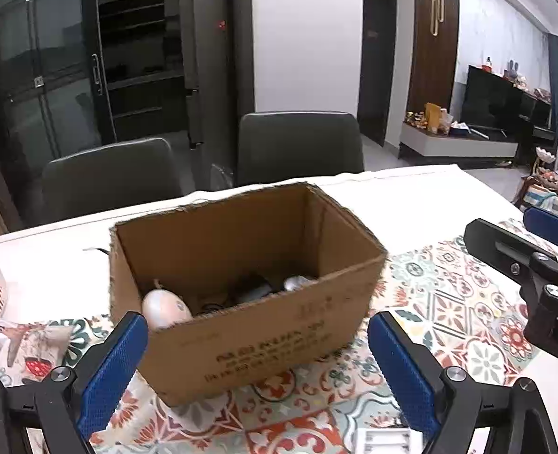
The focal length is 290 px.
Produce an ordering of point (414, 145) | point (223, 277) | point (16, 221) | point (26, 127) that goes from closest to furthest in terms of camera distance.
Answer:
point (223, 277), point (26, 127), point (16, 221), point (414, 145)

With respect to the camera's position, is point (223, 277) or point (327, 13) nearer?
point (223, 277)

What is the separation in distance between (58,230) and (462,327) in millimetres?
764

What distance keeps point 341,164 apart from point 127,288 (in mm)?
718

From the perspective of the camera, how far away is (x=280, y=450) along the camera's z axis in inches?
8.64

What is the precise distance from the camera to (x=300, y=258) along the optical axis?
399 mm

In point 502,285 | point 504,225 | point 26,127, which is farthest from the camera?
point 26,127

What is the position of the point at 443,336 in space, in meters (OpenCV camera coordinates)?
(0.225, 0.144, 0.325)

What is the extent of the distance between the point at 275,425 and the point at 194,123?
155.4 cm

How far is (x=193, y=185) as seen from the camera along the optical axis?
2.045 metres

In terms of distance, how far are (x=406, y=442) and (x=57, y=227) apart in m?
0.720

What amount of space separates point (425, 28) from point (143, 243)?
2.922 metres

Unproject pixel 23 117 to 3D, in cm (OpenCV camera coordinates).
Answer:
(-130.2, -58.7, 96.9)

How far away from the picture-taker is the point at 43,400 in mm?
48

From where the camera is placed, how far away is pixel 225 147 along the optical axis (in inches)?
63.38

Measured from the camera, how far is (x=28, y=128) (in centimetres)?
101.7

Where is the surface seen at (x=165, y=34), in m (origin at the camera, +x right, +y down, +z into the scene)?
(-1.165, -2.086, 2.420)

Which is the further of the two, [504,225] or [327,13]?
[327,13]

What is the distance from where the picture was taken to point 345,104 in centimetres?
145.0

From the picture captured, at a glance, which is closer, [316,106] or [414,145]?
[316,106]

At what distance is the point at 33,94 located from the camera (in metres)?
0.933

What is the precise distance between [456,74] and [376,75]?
914 millimetres

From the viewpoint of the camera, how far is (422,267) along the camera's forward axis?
0.434 metres
